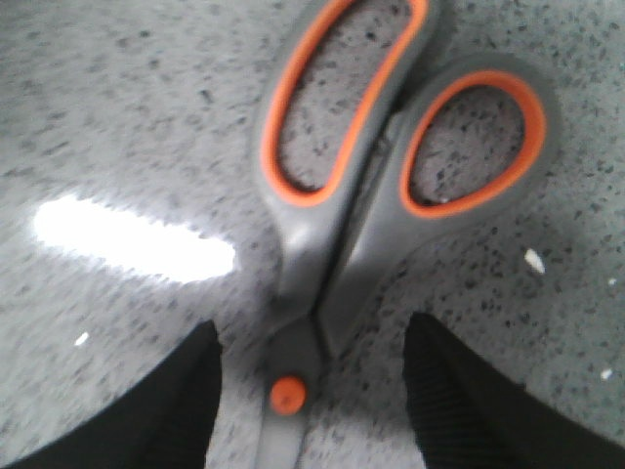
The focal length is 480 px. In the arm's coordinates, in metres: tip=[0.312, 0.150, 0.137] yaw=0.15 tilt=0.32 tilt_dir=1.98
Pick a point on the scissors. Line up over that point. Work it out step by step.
Scissors: pixel (333, 268)
Spot straight below the gripper: (323, 332)
Offset right in the image ≈ 0.004 m
Offset up in the image ≈ 0.019 m
Image right, in the arm's axes = (cos(yaw), sin(yaw)) = (cos(0.15), sin(0.15)) = (0.989, 0.149)
Image up, in the arm's axes = (-sin(yaw), cos(yaw)) = (-0.149, 0.989)
Move = offset right · image right + offset up · image up = 0.004 · (0.989, 0.149) + 0.019 · (-0.149, 0.989) = (0.001, 0.019) m
Target = tip + move = (0.312, 0.150) + (0.001, 0.019) = (0.313, 0.169) m
Length of the move = √(0.001² + 0.019²) = 0.019 m
Lined up already (within 0.02 m)? 0.019 < 0.02, so yes
